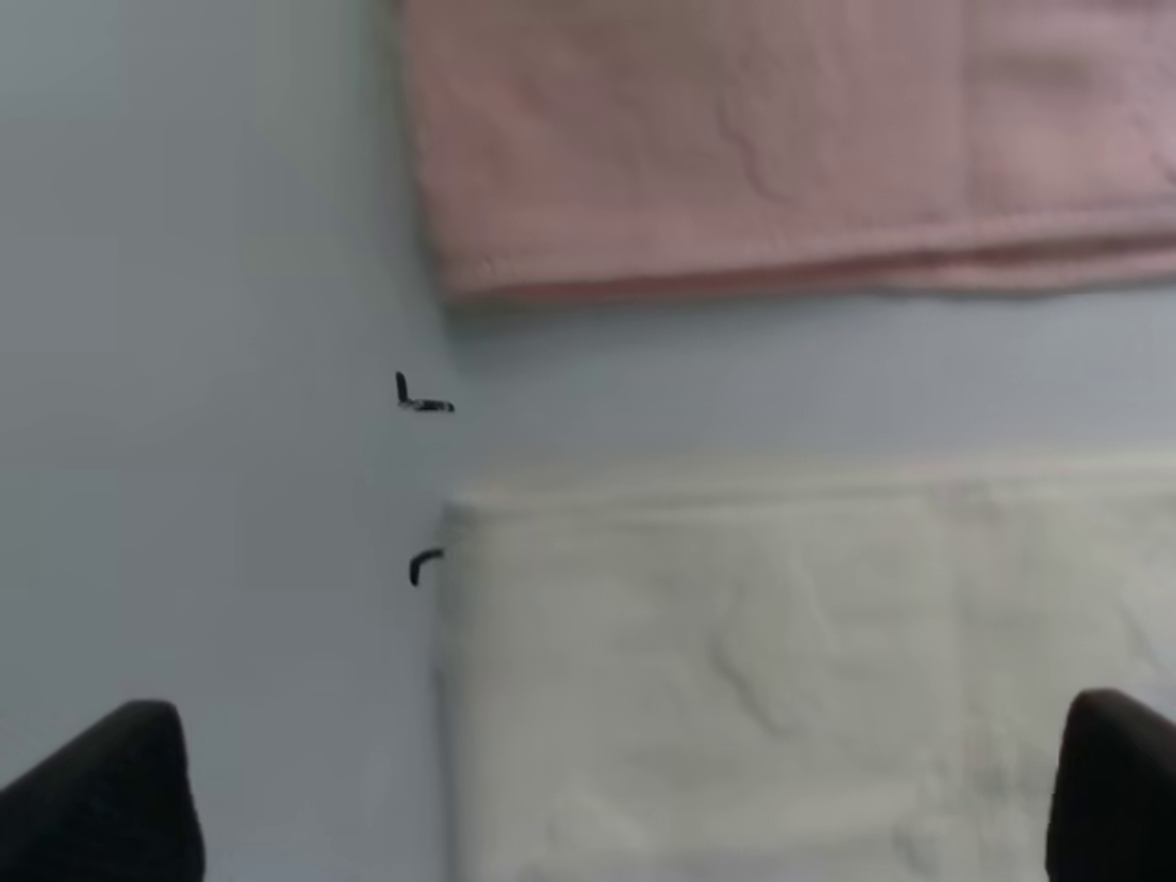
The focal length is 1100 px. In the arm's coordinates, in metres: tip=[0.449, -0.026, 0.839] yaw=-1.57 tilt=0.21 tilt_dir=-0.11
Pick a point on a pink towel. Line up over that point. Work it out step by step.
Pink towel: pixel (772, 147)
Spot straight below the gripper: (592, 488)
Error right in the picture ≈ 0.037 m
Error up in the picture ≈ 0.070 m
Picture right, in the arm's axes = (cos(yaw), sin(yaw)) = (cos(-1.57), sin(-1.57)) = (0.001, -1.000)
Picture up, in the arm's axes = (-sin(yaw), cos(yaw)) = (1.000, 0.001)
Move = error right · picture right + error up · picture up = 0.037 · (0.001, -1.000) + 0.070 · (1.000, 0.001) = (0.070, -0.037) m
Goal = tip + move = (0.449, -0.026) + (0.070, -0.037) = (0.519, -0.063) m
Length of the move = √(0.070² + (-0.037)²) = 0.079 m
Lined up to begin with (within 0.02 m)? 0.079 ≥ 0.02, so no
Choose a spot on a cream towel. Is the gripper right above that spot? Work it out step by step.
Cream towel: pixel (809, 662)
Spot straight below the gripper: (592, 488)
Error right in the picture ≈ 0.046 m
Error up in the picture ≈ -0.038 m
Picture right, in the arm's axes = (cos(yaw), sin(yaw)) = (cos(-1.57), sin(-1.57)) = (0.001, -1.000)
Picture up, in the arm's axes = (-sin(yaw), cos(yaw)) = (1.000, 0.001)
Move = error right · picture right + error up · picture up = 0.046 · (0.001, -1.000) + (-0.038) · (1.000, 0.001) = (-0.038, -0.046) m
Goal = tip + move = (0.449, -0.026) + (-0.038, -0.046) = (0.411, -0.072) m
Length of the move = √((-0.038)² + (-0.046)²) = 0.060 m
Lined up (within 0.02 m)? 0.060 ≥ 0.02, so no
